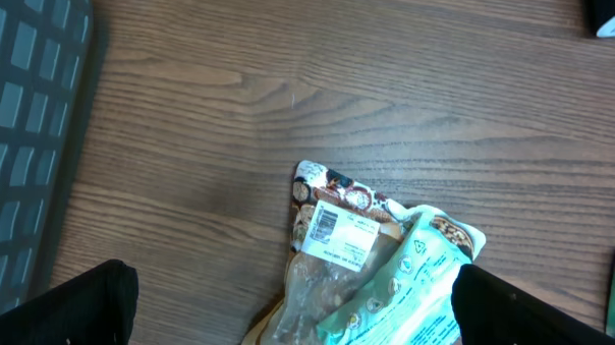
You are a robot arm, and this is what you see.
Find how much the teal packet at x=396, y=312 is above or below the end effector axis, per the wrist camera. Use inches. Should be 4.6 in down.
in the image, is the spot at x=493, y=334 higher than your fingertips No.
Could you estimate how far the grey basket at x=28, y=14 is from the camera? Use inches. It's 7.4 in away.
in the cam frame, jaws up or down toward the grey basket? It's up.
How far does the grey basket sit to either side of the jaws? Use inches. Looks like 6.0 in to the left.
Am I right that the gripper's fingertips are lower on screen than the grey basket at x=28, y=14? Yes.
